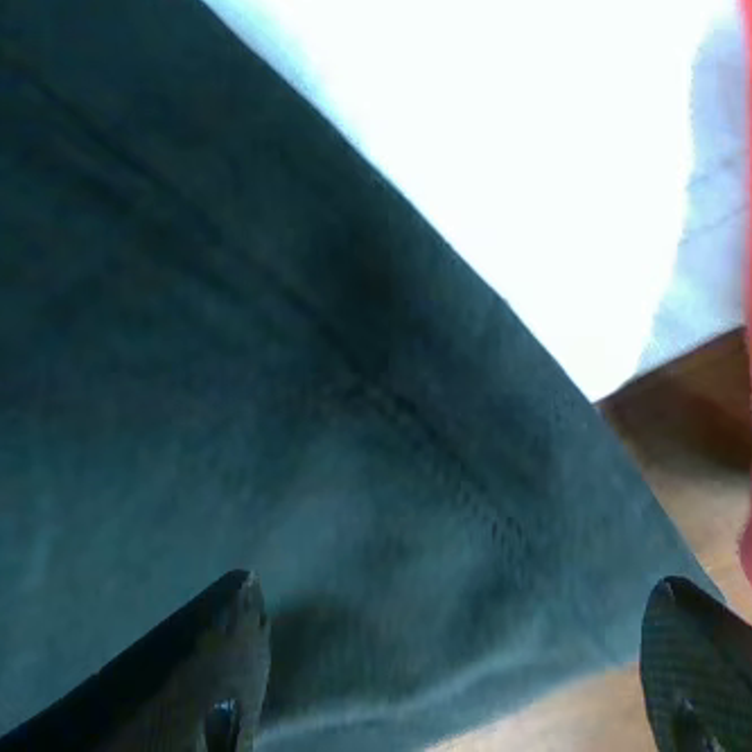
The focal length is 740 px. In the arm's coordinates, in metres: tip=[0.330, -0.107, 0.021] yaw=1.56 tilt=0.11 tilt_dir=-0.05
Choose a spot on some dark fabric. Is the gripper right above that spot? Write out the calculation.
Dark fabric: pixel (136, 366)
Where the gripper would land: (454, 492)
Gap right in the image ~ -0.047 m
Gap up in the image ~ 0.020 m
Image right, in the arm's axes = (cos(yaw), sin(yaw)) = (cos(1.56), sin(1.56)) = (0.011, 1.000)
Image up, in the arm's axes = (-sin(yaw), cos(yaw)) = (-1.000, 0.011)
Move = gap right * image right + gap up * image up = -0.047 * (0.011, 1.000) + 0.020 * (-1.000, 0.011) = (-0.021, -0.047) m
Target = tip + move = (0.330, -0.107) + (-0.021, -0.047) = (0.309, -0.154) m
Distance to move = sqrt((-0.021)**2 + (-0.047)**2) = 0.051 m
Lined up (within 0.02 m)? 0.051 >= 0.02, so no
